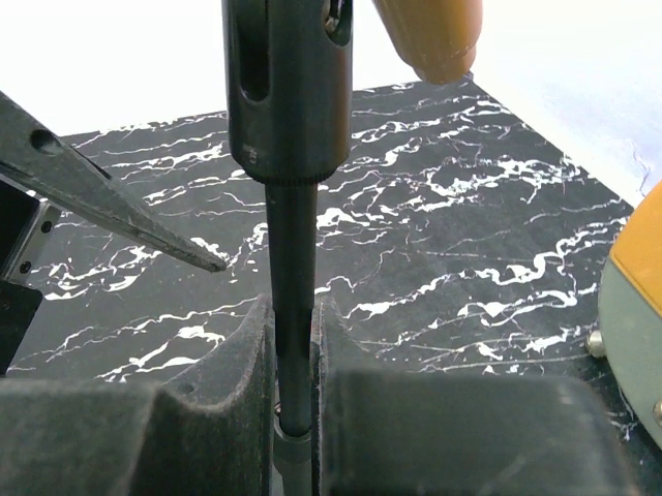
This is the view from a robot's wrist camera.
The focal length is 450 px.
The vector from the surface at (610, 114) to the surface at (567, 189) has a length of 11.2cm.
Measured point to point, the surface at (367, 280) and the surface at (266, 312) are 30.8cm apart.
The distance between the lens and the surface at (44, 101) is 54.3cm.
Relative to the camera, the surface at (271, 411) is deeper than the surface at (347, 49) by 3.1cm.
